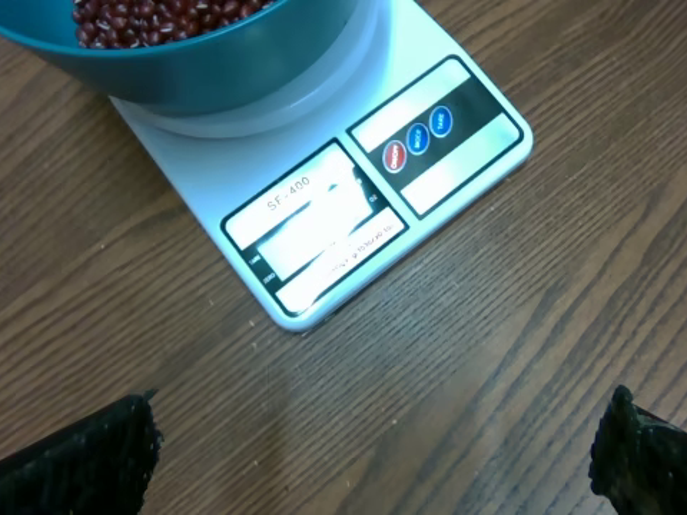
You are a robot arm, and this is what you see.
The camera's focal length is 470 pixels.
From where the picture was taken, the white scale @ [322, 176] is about 8 in away.
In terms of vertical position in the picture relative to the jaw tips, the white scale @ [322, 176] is further up.
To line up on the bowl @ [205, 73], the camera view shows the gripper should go up.
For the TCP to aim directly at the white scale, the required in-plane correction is 1 in left and 0 in up.
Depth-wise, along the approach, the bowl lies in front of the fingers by 4 in.
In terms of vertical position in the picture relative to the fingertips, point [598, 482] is further down.
